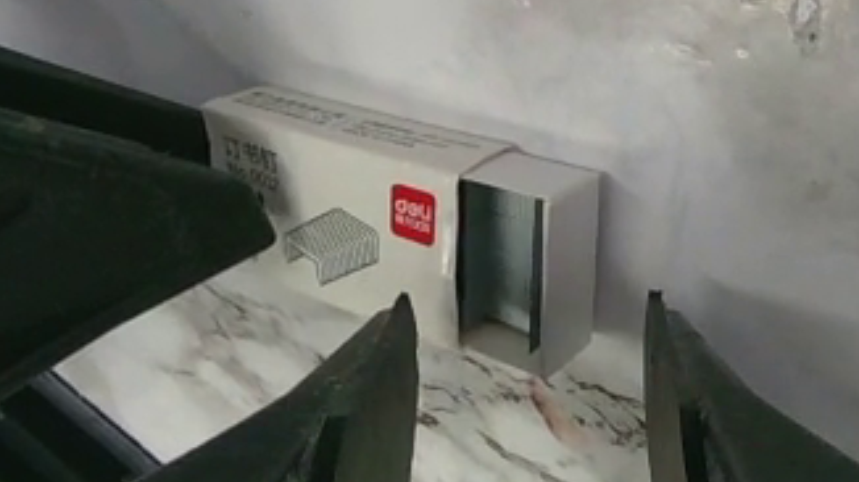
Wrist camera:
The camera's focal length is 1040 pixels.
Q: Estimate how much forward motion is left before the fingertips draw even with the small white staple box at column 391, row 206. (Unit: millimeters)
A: 20 mm
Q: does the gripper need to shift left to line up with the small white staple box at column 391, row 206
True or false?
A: true
